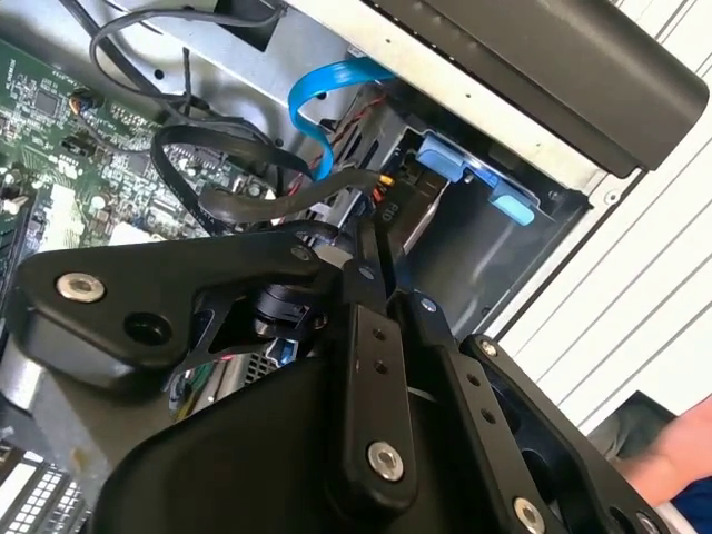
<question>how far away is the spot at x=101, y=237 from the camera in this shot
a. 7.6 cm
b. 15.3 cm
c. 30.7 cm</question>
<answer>c</answer>
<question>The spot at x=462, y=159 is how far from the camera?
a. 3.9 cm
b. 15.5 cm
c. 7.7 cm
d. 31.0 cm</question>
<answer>b</answer>
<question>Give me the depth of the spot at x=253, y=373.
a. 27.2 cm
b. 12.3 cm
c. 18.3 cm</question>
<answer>a</answer>
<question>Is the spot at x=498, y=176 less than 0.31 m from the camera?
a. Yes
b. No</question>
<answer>a</answer>
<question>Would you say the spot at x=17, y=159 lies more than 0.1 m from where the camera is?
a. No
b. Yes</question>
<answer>b</answer>
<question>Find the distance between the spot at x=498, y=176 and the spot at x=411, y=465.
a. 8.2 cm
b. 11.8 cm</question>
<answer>b</answer>
